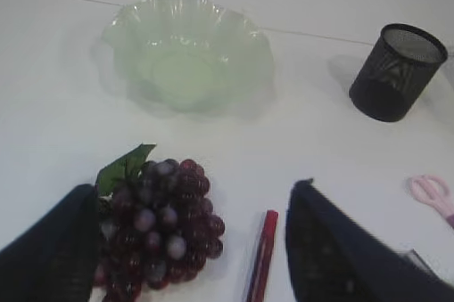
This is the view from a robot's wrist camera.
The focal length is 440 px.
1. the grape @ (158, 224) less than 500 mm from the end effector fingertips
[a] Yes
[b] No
a
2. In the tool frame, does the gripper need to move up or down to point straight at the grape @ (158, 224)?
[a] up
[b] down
b
